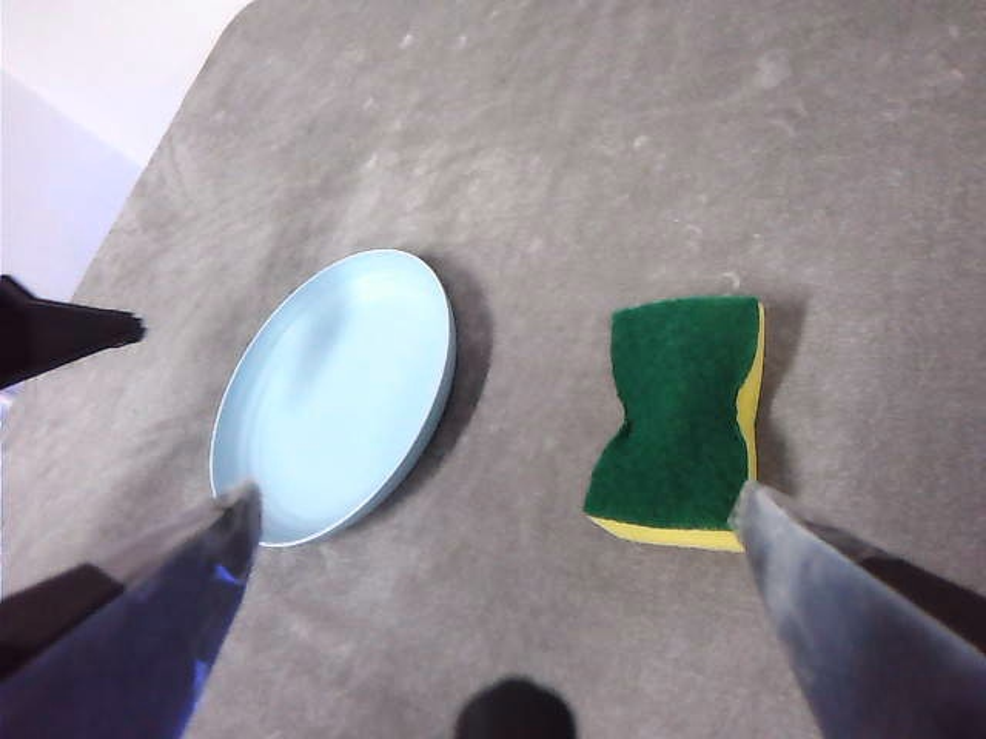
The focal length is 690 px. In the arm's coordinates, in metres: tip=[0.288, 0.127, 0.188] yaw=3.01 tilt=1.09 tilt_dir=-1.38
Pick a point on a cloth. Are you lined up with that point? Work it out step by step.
Cloth: pixel (677, 417)
Going straight down, the gripper lands at: (744, 683)
Gap right in the picture: about 0.003 m
Gap up in the picture: about 0.091 m
Picture right, in the arm's axes = (cos(yaw), sin(yaw)) = (cos(3.01), sin(3.01)) = (-0.991, 0.131)
Picture up, in the arm's axes = (-sin(yaw), cos(yaw)) = (-0.131, -0.991)
Move = gap right * picture right + gap up * picture up = 0.003 * (-0.991, 0.131) + 0.091 * (-0.131, -0.991) = (-0.015, -0.090) m
Goal = tip + move = (0.288, 0.127) + (-0.015, -0.090) = (0.273, 0.037) m
Distance to move = sqrt((-0.015)^2 + (-0.090)^2) = 0.091 m
Lined up (within 0.02 m)? 0.091 >= 0.02, so no
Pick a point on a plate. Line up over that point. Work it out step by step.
Plate: pixel (341, 394)
Going straight down, the gripper lands at: (744, 683)
Gap right in the picture: about -0.222 m
Gap up in the picture: about 0.196 m
Picture right, in the arm's axes = (cos(yaw), sin(yaw)) = (cos(3.01), sin(3.01)) = (-0.991, 0.131)
Picture up, in the arm's axes = (-sin(yaw), cos(yaw)) = (-0.131, -0.991)
Move = gap right * picture right + gap up * picture up = -0.222 * (-0.991, 0.131) + 0.196 * (-0.131, -0.991) = (0.194, -0.223) m
Goal = tip + move = (0.288, 0.127) + (0.194, -0.223) = (0.482, -0.096) m
Distance to move = sqrt(0.194^2 + (-0.223)^2) = 0.296 m
Lined up to begin with (within 0.02 m)? 0.296 >= 0.02, so no
